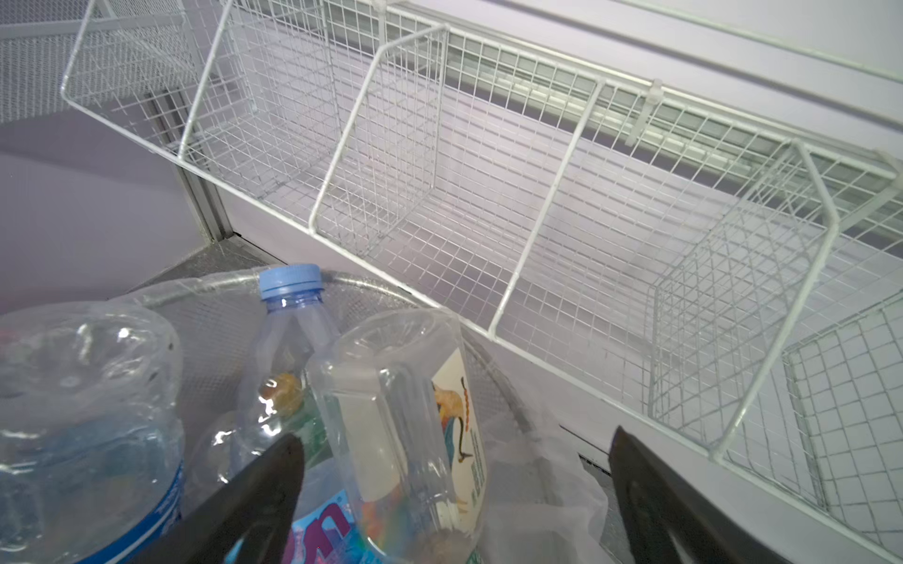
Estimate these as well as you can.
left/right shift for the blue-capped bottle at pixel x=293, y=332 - 8 cm to the left.
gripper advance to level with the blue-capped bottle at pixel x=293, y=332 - 7 cm.
